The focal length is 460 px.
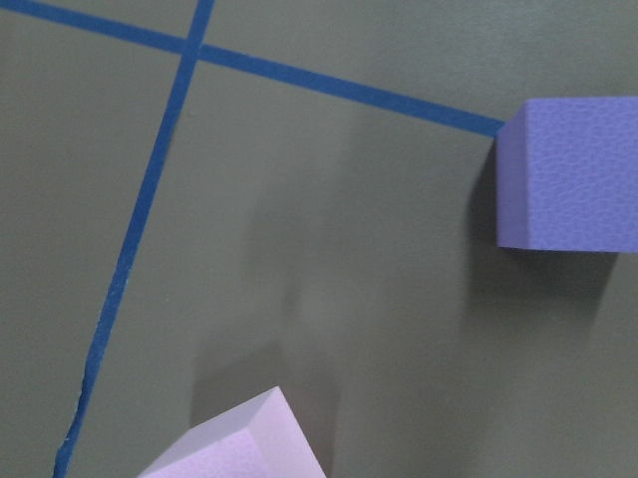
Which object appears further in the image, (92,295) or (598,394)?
(92,295)

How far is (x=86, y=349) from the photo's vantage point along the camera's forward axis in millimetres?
262

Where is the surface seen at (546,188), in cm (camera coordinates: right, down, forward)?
(9.3, -2.0, 18.8)

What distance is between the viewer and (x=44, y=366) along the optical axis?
0.264 m

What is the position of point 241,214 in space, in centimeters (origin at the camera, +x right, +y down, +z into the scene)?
(-4.3, -1.3, 25.3)

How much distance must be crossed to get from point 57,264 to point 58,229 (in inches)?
0.79

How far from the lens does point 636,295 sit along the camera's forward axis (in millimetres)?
229

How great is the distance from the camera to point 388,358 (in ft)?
0.796

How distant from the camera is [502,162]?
0.228 m

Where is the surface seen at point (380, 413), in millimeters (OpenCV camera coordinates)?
(32, 93, 242)

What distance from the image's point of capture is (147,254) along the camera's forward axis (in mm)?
259

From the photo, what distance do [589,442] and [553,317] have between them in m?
0.065

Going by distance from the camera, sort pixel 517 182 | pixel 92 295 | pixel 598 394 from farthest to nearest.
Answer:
pixel 92 295 > pixel 598 394 > pixel 517 182

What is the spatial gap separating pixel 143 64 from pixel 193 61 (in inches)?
1.18

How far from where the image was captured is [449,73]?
9.53 inches

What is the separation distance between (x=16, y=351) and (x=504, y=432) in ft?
0.902

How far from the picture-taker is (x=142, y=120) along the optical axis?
26.1 centimetres

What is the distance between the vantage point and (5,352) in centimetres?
26.7

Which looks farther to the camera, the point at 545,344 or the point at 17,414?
the point at 17,414

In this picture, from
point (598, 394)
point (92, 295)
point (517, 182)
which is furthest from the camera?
point (92, 295)

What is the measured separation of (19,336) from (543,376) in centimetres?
29.0

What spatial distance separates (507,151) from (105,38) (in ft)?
0.755

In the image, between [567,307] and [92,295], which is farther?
[92,295]
